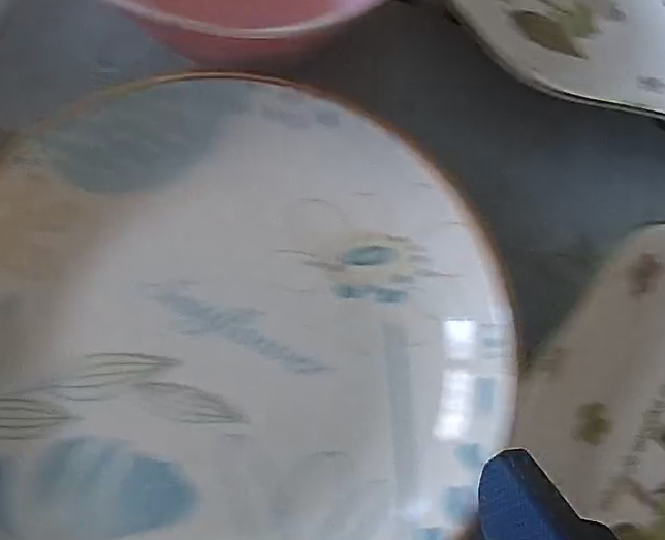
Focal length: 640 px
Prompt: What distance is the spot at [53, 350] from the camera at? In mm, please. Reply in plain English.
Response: Seen from the camera, the spot at [53, 350] lies at a depth of 217mm.

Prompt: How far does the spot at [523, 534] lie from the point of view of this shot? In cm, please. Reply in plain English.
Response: In this image, the depth of the spot at [523, 534] is roughly 9.3cm.

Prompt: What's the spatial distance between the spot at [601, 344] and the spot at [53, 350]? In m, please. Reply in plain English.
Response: Measured in 3D, the distance from the spot at [601, 344] to the spot at [53, 350] is 0.211m.

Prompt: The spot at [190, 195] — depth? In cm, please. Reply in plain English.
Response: The estimated depth of the spot at [190, 195] from the camera is 24.1cm.

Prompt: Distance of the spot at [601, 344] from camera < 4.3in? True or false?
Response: False

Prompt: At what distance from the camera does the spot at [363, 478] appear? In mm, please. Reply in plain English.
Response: Measured from the camera, the spot at [363, 478] is 220mm away.

